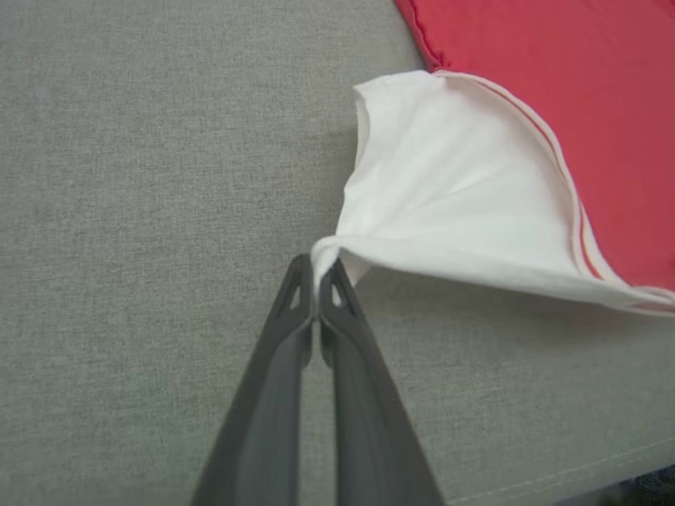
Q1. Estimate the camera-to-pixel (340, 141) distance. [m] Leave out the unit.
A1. 0.18

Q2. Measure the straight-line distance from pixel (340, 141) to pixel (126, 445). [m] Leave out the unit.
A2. 0.17

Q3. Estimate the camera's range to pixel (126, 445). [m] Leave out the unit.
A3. 0.12

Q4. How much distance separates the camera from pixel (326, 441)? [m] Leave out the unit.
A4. 0.14

